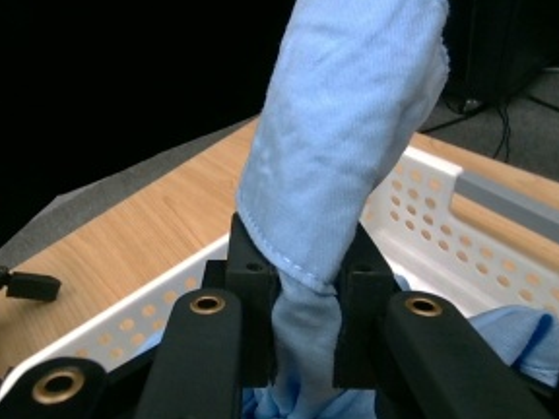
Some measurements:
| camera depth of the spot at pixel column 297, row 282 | 81 mm |
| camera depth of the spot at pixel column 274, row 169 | 85 mm |
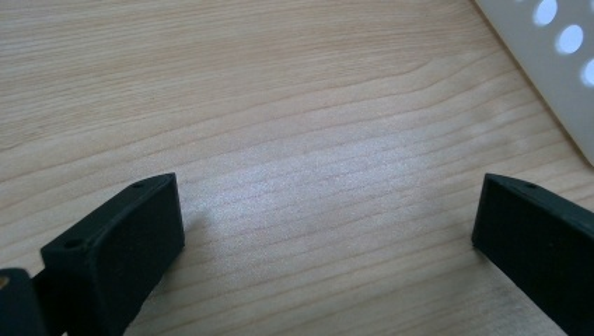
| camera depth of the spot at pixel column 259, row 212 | 112 mm |
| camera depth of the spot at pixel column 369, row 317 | 100 mm |
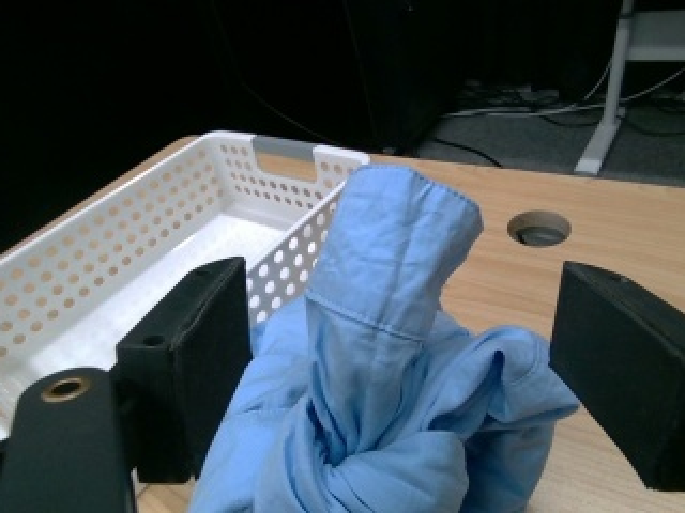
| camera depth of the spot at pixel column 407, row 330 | 144 mm |
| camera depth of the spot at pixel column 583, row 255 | 348 mm |
